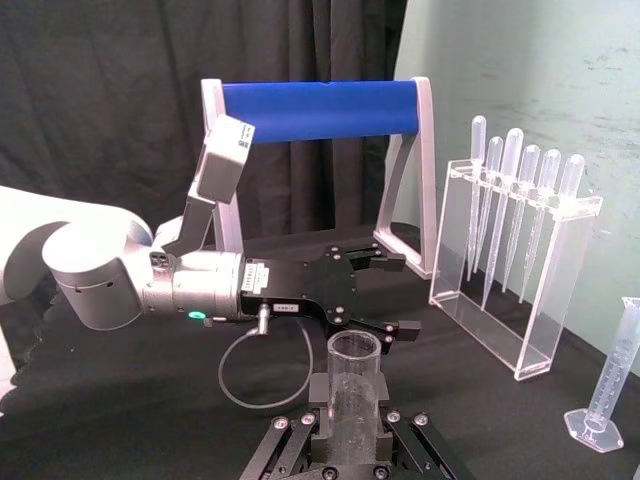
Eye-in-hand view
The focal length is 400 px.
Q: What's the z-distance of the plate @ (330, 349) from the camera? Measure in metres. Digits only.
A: Not in frame
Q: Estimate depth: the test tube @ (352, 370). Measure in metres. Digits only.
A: 0.139
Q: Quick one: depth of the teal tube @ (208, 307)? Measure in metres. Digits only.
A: No teal tube in view
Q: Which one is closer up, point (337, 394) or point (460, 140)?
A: point (337, 394)
